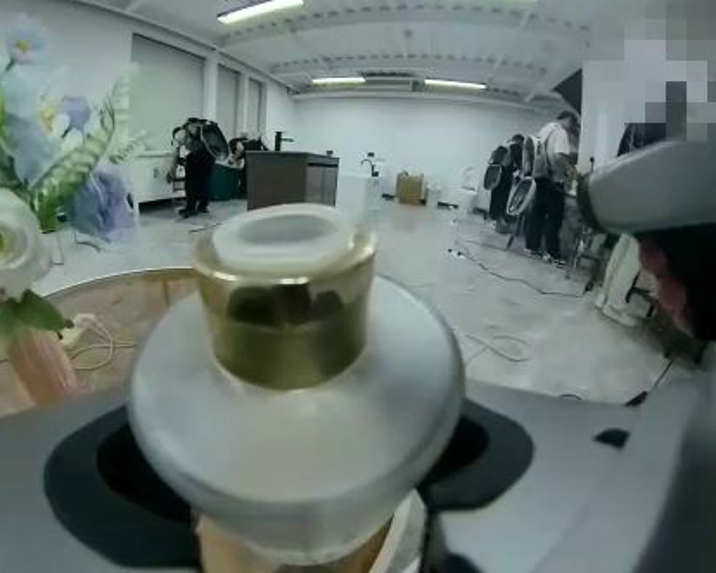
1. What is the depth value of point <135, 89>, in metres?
1.97
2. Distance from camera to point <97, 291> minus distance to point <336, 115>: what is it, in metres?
-5.05
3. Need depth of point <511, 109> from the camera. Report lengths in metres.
4.80
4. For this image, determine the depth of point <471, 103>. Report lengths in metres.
4.91
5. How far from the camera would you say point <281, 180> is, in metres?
1.56
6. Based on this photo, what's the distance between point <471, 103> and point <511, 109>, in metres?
0.89
